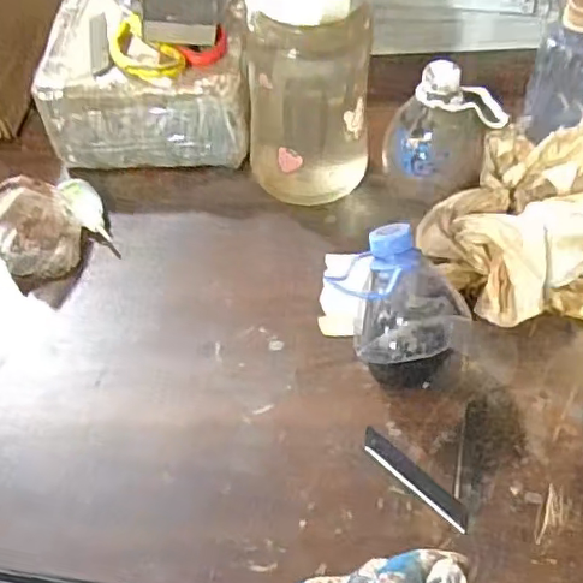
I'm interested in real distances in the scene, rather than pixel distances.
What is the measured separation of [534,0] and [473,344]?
0.403 metres

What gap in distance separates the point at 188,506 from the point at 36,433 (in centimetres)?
13.6

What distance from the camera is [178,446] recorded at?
20.63 inches

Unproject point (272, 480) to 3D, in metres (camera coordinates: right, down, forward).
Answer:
(-0.014, 0.140, 0.506)

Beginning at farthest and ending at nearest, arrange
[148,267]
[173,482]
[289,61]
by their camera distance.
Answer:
[148,267] > [289,61] > [173,482]

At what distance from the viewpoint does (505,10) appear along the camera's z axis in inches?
29.81

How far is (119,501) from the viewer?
49.7 cm

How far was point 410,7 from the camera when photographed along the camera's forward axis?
0.766 m

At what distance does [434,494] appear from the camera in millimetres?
497

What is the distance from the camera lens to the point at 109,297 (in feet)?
2.012

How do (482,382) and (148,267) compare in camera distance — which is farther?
(148,267)

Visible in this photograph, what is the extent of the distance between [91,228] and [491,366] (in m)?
0.379

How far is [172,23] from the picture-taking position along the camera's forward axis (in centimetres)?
63.7

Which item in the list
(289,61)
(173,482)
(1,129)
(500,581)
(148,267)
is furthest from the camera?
(1,129)

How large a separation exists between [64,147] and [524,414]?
1.620ft

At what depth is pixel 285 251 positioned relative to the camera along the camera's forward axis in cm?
64.7

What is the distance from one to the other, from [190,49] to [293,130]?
13.3cm

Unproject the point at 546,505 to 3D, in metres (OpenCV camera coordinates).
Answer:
(0.183, 0.154, 0.489)

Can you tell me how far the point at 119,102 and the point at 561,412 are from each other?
474 mm

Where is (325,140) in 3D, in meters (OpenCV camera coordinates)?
(0.029, -0.132, 0.619)

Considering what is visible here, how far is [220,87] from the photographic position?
641 mm

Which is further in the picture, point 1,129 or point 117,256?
point 1,129
